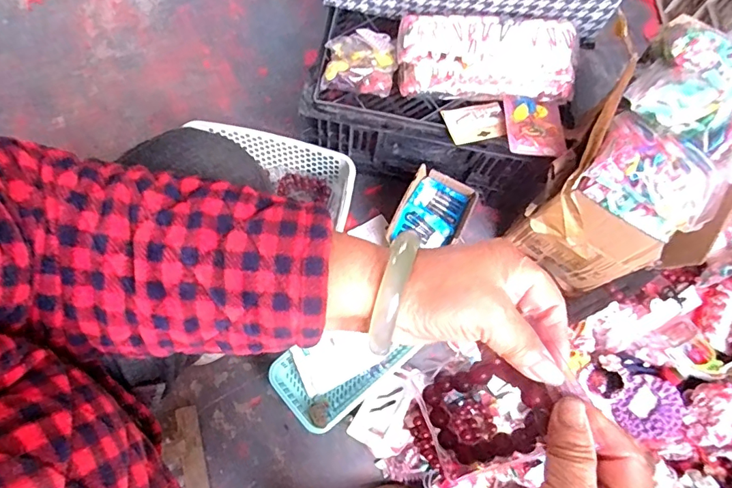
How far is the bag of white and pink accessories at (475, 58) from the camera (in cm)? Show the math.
Endpoints: (397, 54), (576, 60)
Actual span ≈ 24.2 cm
Span in the image = √((576 − 397)² + (60 − 54)²) = 179 px
Focal length ≈ 470 px
Distance from the camera = focal length × actual span / span in the image = 470 × 24.2 / 179 = 63.5 cm
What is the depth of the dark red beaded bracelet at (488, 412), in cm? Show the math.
Endpoints: (422, 399), (554, 399)
Actual span ≈ 8.3 cm
Span in the image = 554 − 422 = 132 px
Distance from the camera = focal length × actual span / span in the image = 470 × 8.3 / 132 = 29.6 cm
